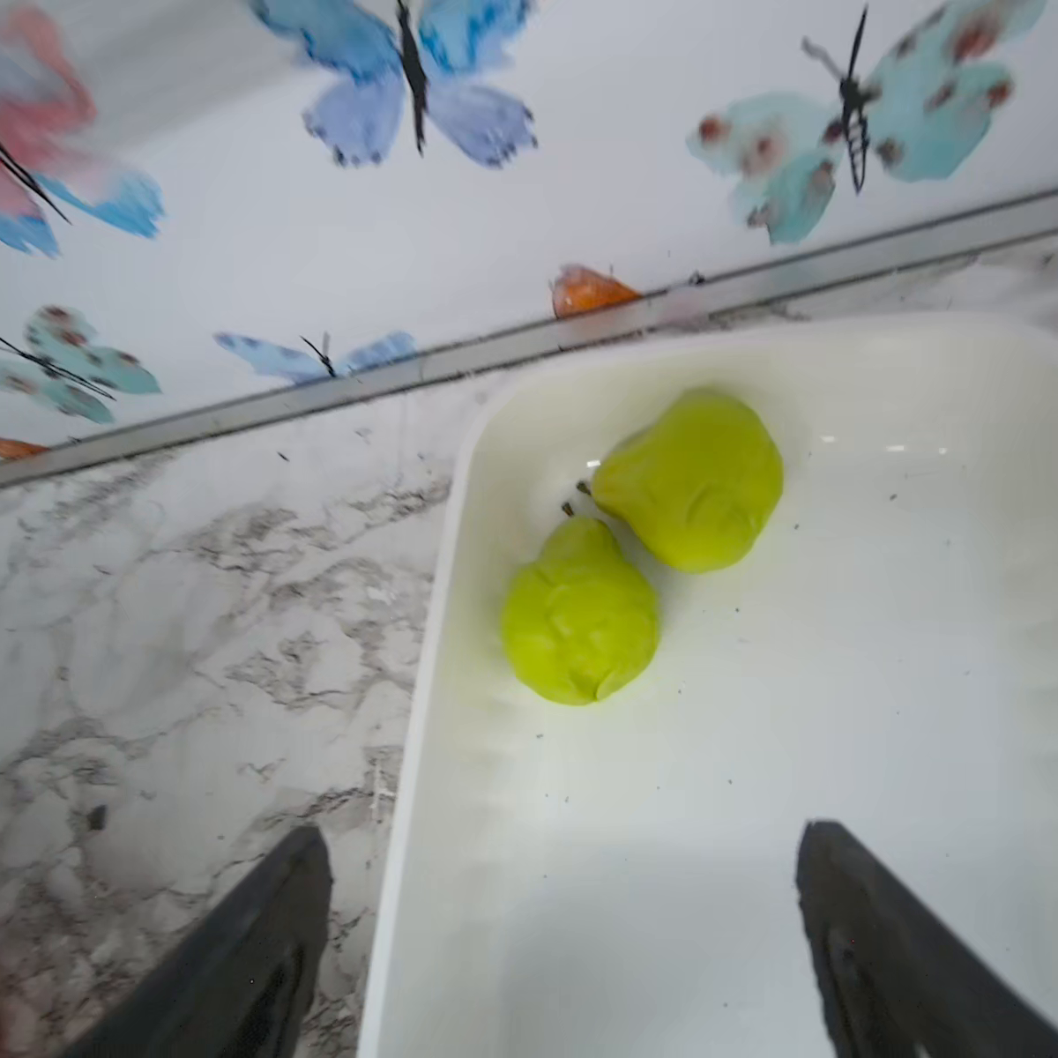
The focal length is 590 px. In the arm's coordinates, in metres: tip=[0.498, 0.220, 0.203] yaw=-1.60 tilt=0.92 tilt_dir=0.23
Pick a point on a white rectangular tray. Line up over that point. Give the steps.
White rectangular tray: at (979, 733)
Where the gripper would land: (689, 828)
Offset right in the image ≈ 0.116 m
Offset up in the image ≈ 0.034 m
Image right, in the arm's axes = (cos(yaw), sin(yaw)) = (cos(-1.60), sin(-1.60)) = (-0.029, -1.000)
Image up, in the arm's axes = (-sin(yaw), cos(yaw)) = (1.000, -0.029)
Move = offset right * image right + offset up * image up = 0.116 * (-0.029, -1.000) + 0.034 * (1.000, -0.029) = (0.031, -0.117) m
Goal = tip + move = (0.498, 0.220) + (0.031, -0.117) = (0.529, 0.103) m
Distance to move = sqrt(0.031^2 + (-0.117)^2) = 0.121 m
Lined up before moving (within 0.02 m)? 0.121 >= 0.02, so no
